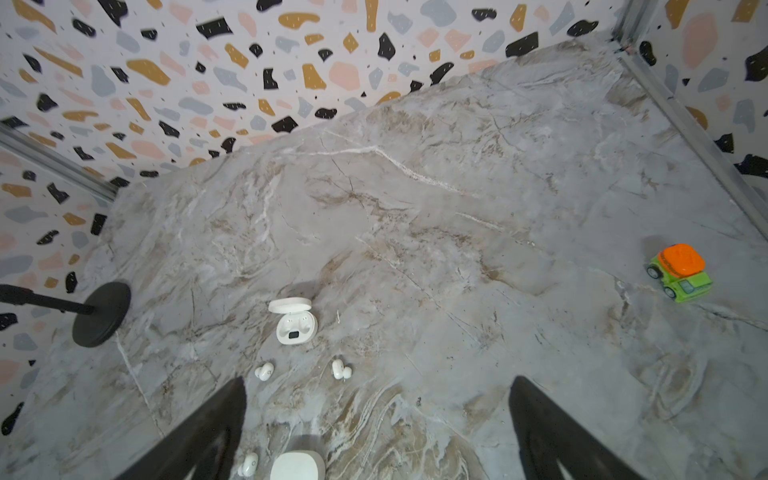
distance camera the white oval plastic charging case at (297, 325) ~15 in.
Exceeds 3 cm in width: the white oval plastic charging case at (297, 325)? Yes.
